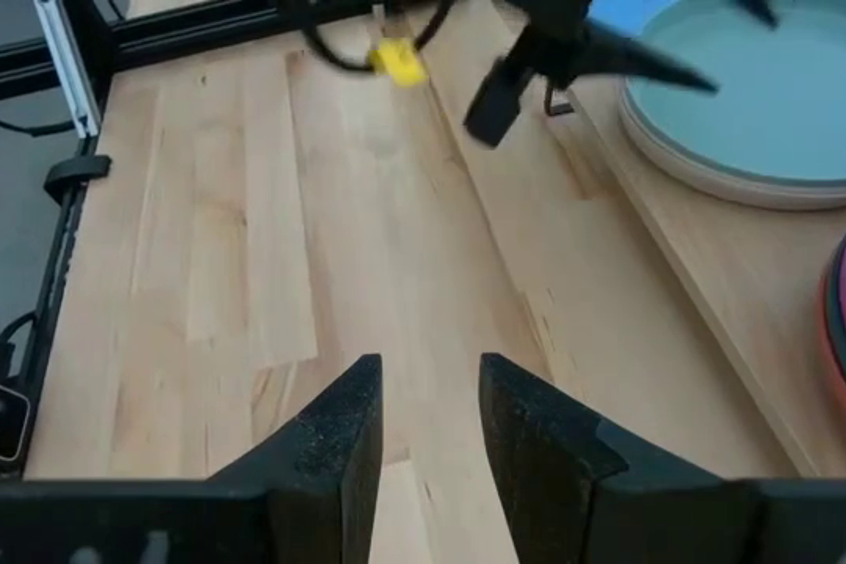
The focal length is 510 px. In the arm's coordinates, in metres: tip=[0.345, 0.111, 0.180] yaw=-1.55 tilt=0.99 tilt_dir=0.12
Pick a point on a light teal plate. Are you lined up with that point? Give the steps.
Light teal plate: pixel (793, 126)
Where the gripper would land if lowered straight down: (465, 535)
Error right in the image ~ 0.211 m
Error up in the image ~ 0.201 m
Image right, in the arm's axes = (cos(yaw), sin(yaw)) = (cos(-1.55), sin(-1.55)) = (0.021, -1.000)
Image up, in the arm's axes = (-sin(yaw), cos(yaw)) = (1.000, 0.021)
Move = error right * image right + error up * image up = 0.211 * (0.021, -1.000) + 0.201 * (1.000, 0.021) = (0.205, -0.207) m
Goal = tip + move = (0.345, 0.111) + (0.205, -0.207) = (0.550, -0.096) m
Distance to move = sqrt(0.205**2 + (-0.207)**2) = 0.291 m
Lined up (within 0.02 m)? 0.291 >= 0.02, so no
